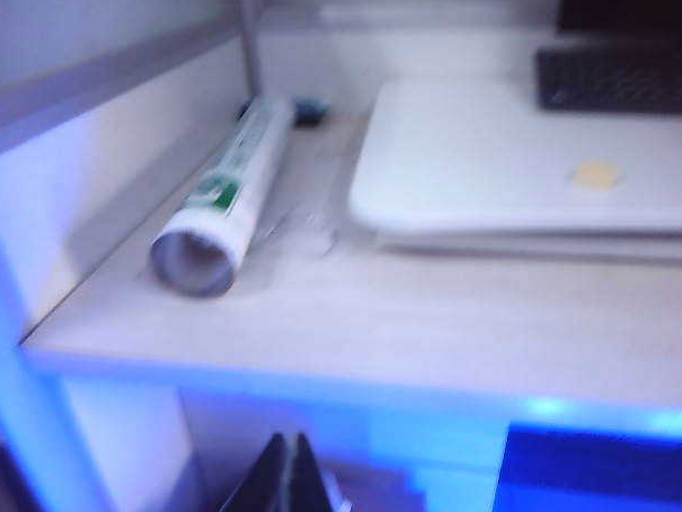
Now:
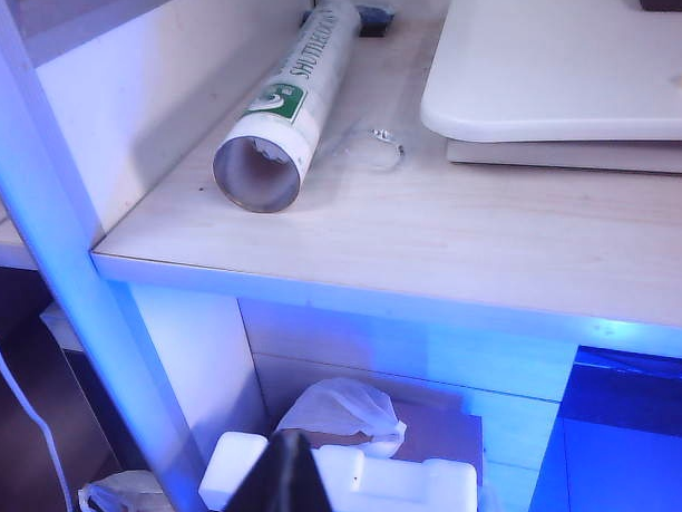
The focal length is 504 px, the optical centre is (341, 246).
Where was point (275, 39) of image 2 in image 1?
[215, 128]
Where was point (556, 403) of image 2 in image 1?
[495, 474]
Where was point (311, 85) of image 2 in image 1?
[247, 177]
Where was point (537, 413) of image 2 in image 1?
[477, 484]
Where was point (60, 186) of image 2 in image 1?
out of view
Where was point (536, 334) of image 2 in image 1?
[459, 411]
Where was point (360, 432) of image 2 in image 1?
out of view
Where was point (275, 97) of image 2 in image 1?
[213, 189]
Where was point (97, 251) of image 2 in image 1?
[26, 344]
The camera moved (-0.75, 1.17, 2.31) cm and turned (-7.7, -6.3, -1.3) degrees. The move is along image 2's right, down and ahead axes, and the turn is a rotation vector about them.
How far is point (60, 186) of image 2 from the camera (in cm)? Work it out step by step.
Same point in image 1: out of view, so can't triangulate
Depth ~ 35.5 cm
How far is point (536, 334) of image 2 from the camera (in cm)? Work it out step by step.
Same point in image 1: (459, 411)
Lens distortion: small
Corrected for the turn = (459, 411) rotated by (7.7, 6.3, 1.3) degrees = (511, 346)
Shift in x = 511 - 536 = -25 px
Pixels from centre = 511 - 341 = 170 px
Depth = (focal length * move right - pixels from centre * move ahead) / shift = (504 * (-0.75) - 170 * 2.31) / (-25) = (-378 - 392.7) / (-25) = -770.7 / (-25) = 30.8 cm
